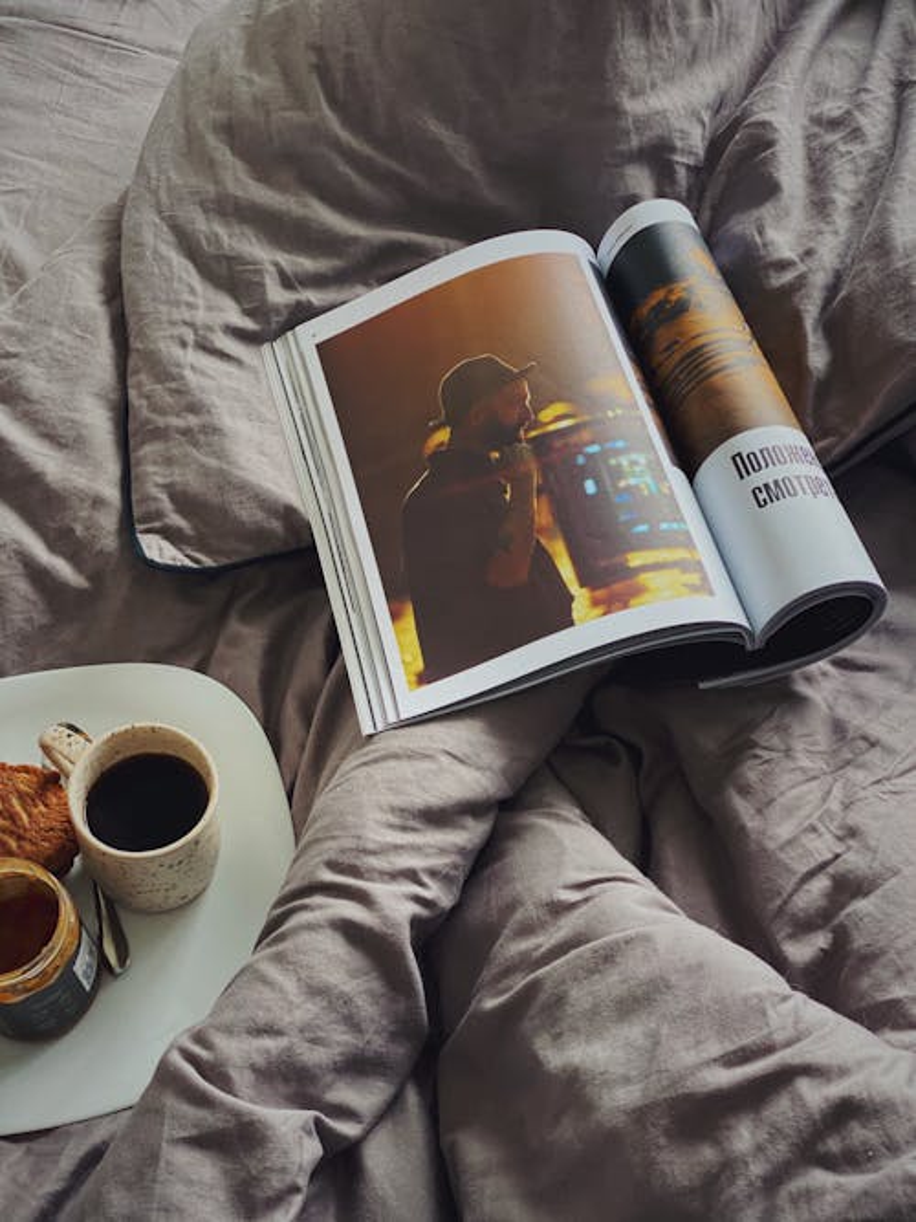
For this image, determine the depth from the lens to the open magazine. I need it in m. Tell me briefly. From the lens, the open magazine is about 1.048m away.
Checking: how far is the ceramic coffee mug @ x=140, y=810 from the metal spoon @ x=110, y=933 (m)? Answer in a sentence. Taking depth into account, the ceramic coffee mug @ x=140, y=810 and the metal spoon @ x=110, y=933 are 0.071m apart.
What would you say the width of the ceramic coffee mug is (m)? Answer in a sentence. The real width of the ceramic coffee mug is roughly 0.086m.
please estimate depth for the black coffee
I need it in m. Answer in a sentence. In this image, the depth of the black coffee is roughly 0.956m.
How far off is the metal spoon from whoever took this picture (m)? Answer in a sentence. From where the picture was taken, the metal spoon is about 0.956m away.
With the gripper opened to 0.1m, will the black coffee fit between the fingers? Yes
